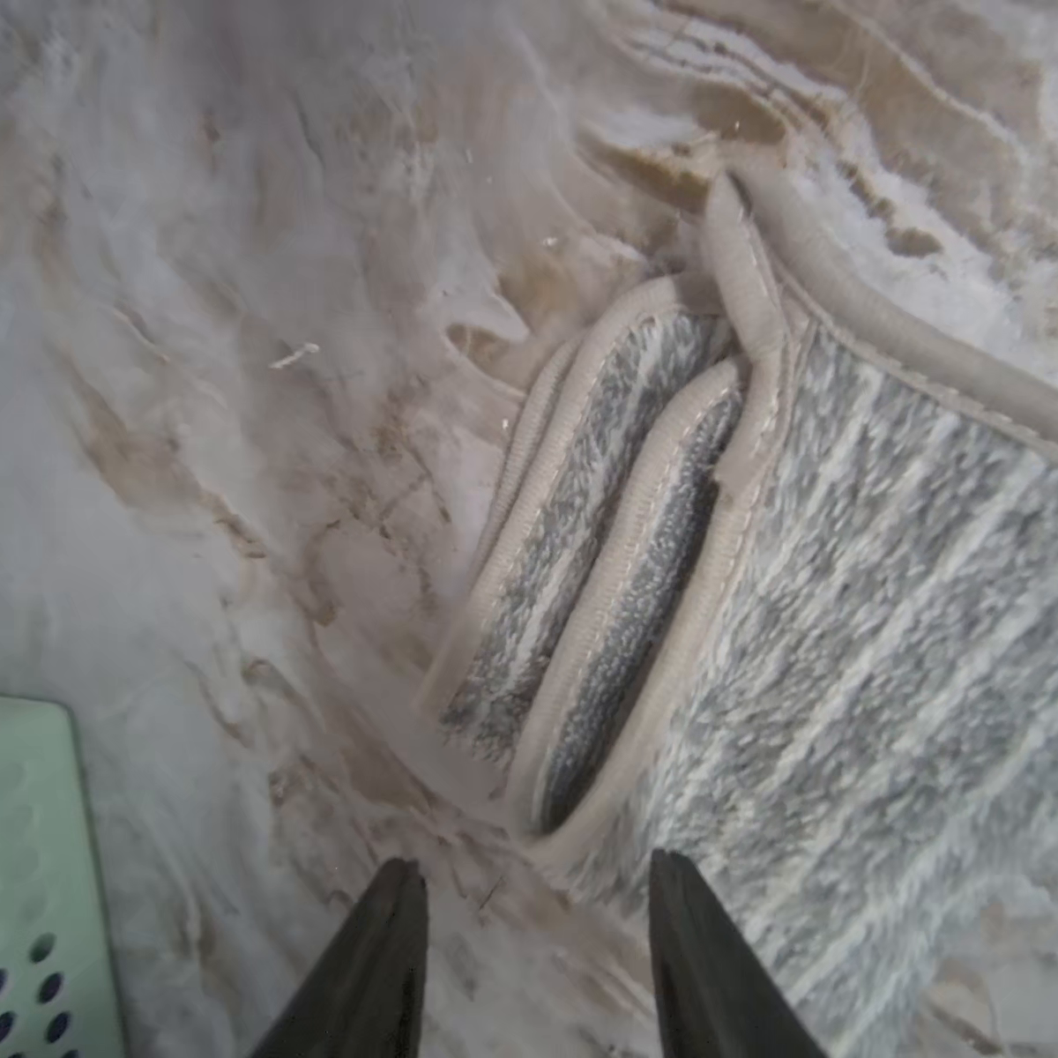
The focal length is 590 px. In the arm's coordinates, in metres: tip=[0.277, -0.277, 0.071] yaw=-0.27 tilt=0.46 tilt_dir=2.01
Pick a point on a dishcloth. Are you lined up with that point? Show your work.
Dishcloth: pixel (895, 597)
Where the gripper would land: (597, 762)
Gap right in the picture ~ 0.057 m
Gap up in the picture ~ 0.038 m
Picture right, in the arm's axes = (cos(yaw), sin(yaw)) = (cos(-0.27), sin(-0.27)) = (0.964, -0.267)
Picture up, in the arm's axes = (-sin(yaw), cos(yaw)) = (0.267, 0.964)
Move = gap right * picture right + gap up * picture up = 0.057 * (0.964, -0.267) + 0.038 * (0.267, 0.964) = (0.065, 0.021) m
Target = tip + move = (0.277, -0.277) + (0.065, 0.021) = (0.342, -0.256) m
Length of the move = sqrt(0.065**2 + 0.021**2) = 0.068 m
Lined up (within 0.02 m)? 0.068 >= 0.02, so no
